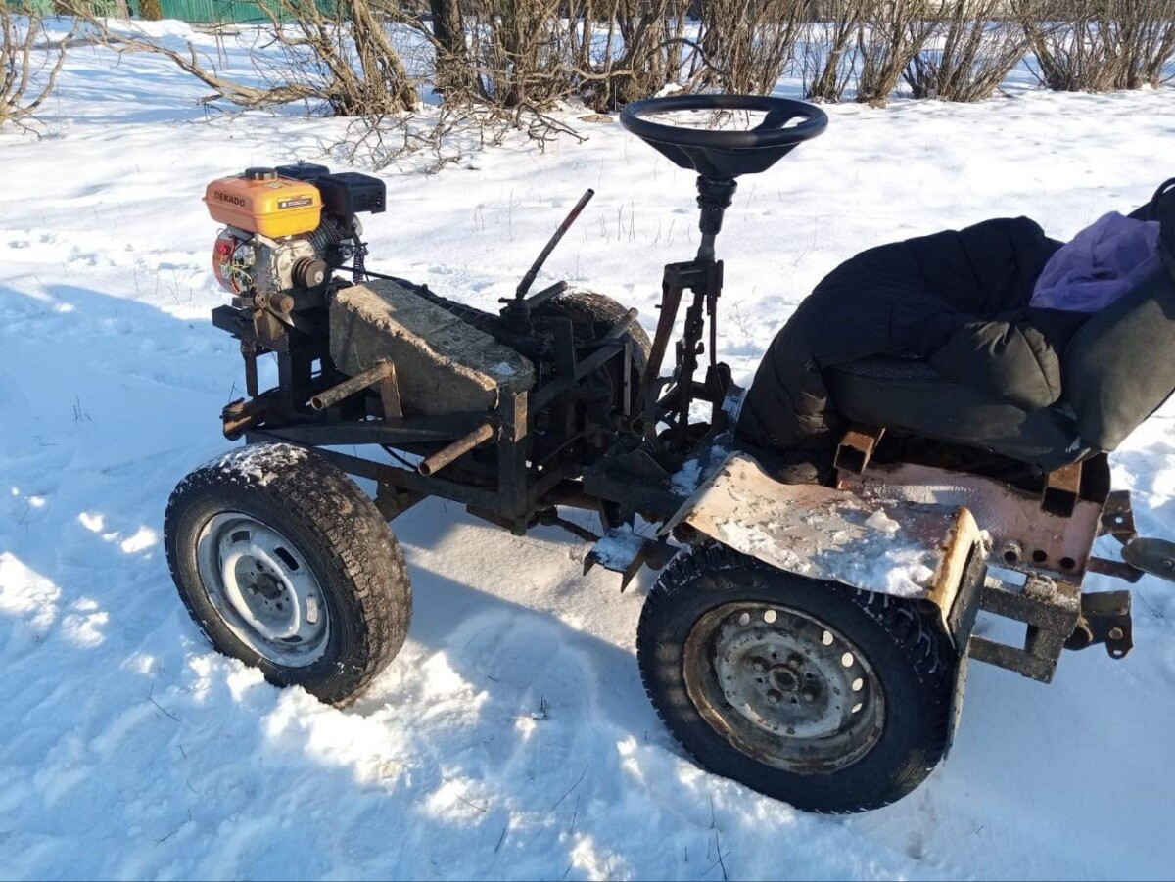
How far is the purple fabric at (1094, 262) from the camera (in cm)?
208.4
